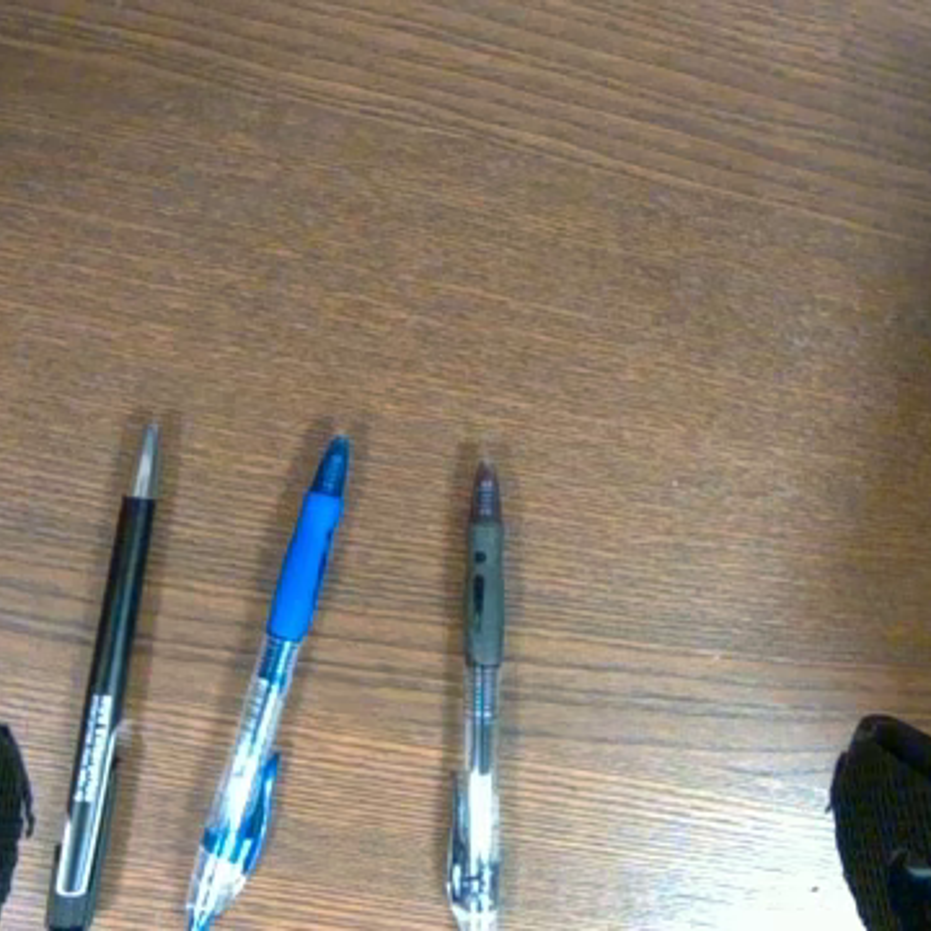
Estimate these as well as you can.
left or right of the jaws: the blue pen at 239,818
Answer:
Left
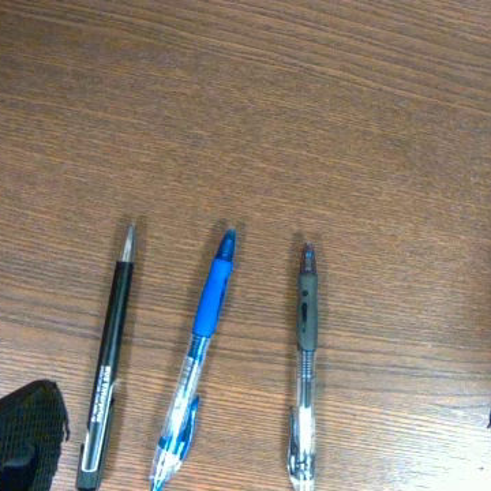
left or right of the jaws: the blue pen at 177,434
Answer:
Left
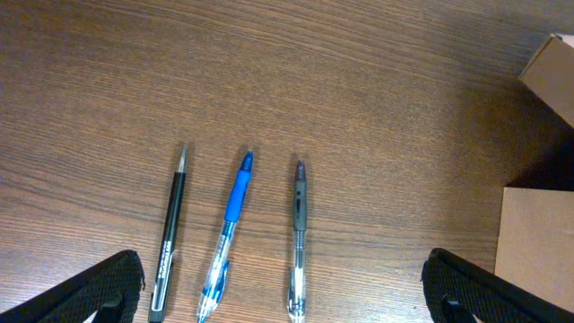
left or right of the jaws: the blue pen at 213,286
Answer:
Left
